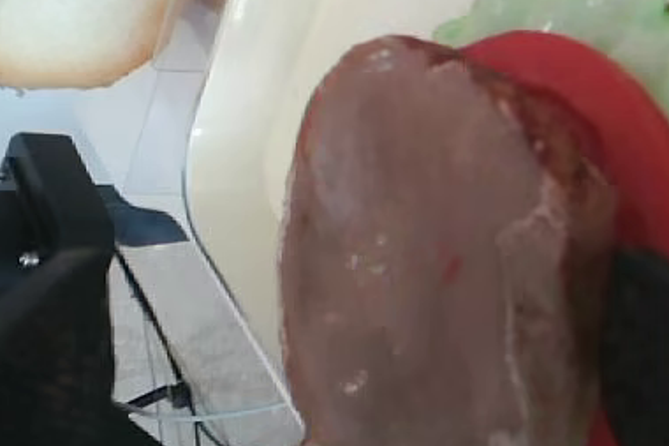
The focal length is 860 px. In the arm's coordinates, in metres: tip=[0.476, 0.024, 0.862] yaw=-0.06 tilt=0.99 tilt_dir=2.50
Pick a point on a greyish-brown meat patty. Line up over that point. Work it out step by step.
Greyish-brown meat patty: pixel (449, 214)
Where the gripper would land: (386, 302)
Gap right in the picture ≈ 0.012 m
Gap up in the picture ≈ 0.013 m
Picture right, in the arm's axes = (cos(yaw), sin(yaw)) = (cos(-0.06), sin(-0.06)) = (0.998, -0.060)
Picture up, in the arm's axes = (-sin(yaw), cos(yaw)) = (0.060, 0.998)
Move = gap right · picture right + gap up · picture up = 0.012 · (0.998, -0.060) + 0.013 · (0.060, 0.998) = (0.013, 0.012) m
Goal = tip + move = (0.476, 0.024) + (0.013, 0.012) = (0.489, 0.036) m
Length of the move = √(0.013² + 0.012²) = 0.018 m
Lined up to begin with (within 0.02 m)? 0.018 < 0.02, so yes
